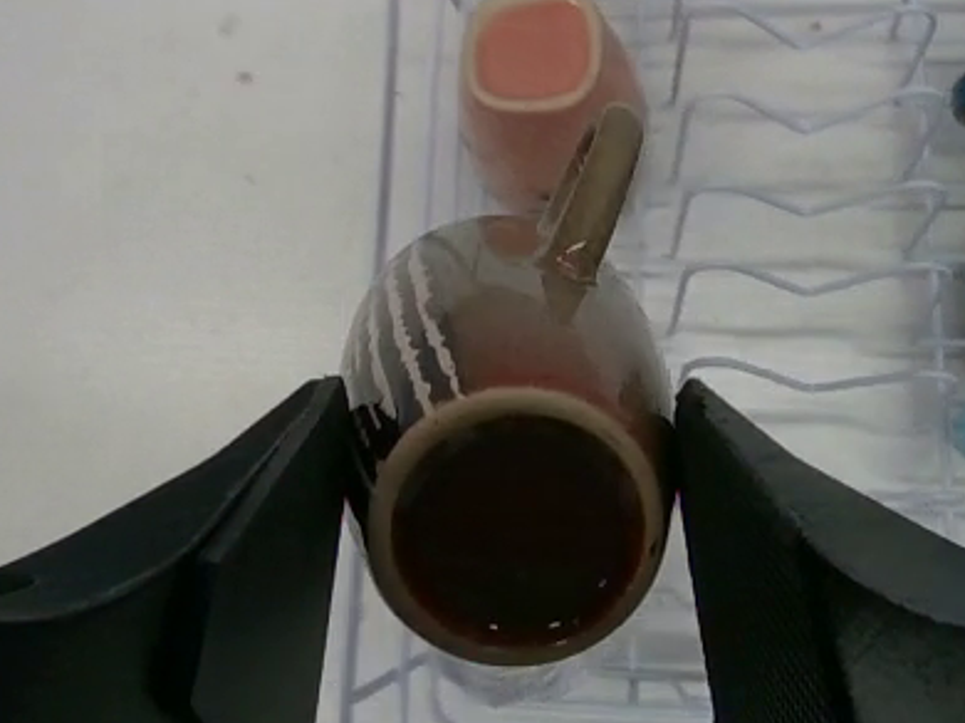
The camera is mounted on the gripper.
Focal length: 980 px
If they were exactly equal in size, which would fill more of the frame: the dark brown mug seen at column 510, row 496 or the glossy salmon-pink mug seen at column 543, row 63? the dark brown mug
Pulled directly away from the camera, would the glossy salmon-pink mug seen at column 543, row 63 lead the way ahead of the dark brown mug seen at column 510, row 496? yes
